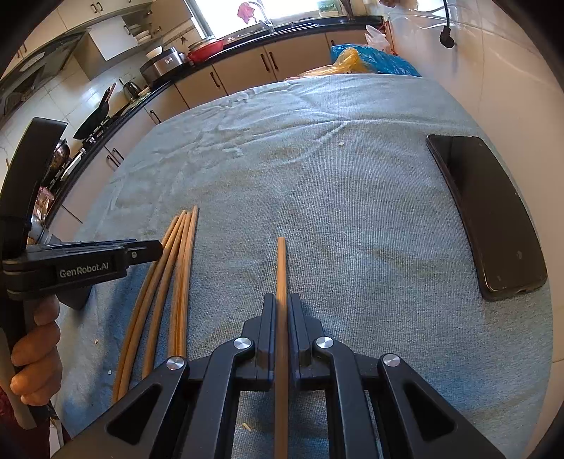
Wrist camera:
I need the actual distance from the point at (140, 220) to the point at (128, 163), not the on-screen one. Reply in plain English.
About 28.6 centimeters apart.
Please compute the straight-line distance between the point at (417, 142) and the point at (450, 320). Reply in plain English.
Around 17.1 centimeters.
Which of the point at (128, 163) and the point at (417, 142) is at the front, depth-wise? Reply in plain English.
The point at (417, 142).
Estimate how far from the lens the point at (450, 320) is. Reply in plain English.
It's 9.2 centimeters away.
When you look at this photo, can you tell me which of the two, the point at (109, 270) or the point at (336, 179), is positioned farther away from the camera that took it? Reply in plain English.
The point at (336, 179) is deeper.
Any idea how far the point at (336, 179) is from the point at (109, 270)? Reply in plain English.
17.9 centimeters or so.
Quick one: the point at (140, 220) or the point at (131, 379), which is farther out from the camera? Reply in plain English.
The point at (140, 220) is farther.
